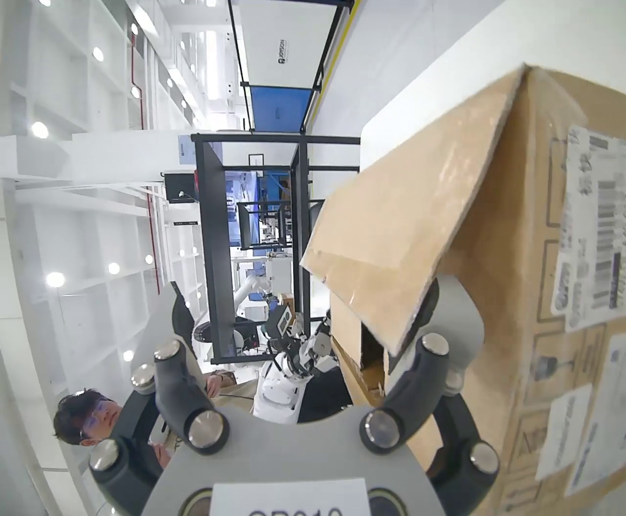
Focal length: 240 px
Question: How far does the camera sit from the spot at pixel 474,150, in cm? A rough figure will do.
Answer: 9

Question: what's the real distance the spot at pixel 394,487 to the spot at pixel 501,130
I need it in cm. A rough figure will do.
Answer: 12

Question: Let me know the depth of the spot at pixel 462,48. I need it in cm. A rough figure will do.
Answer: 28

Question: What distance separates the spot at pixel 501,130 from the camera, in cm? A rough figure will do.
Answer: 9

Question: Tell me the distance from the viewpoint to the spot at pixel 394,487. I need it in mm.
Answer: 47

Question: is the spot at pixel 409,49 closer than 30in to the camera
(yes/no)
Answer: no

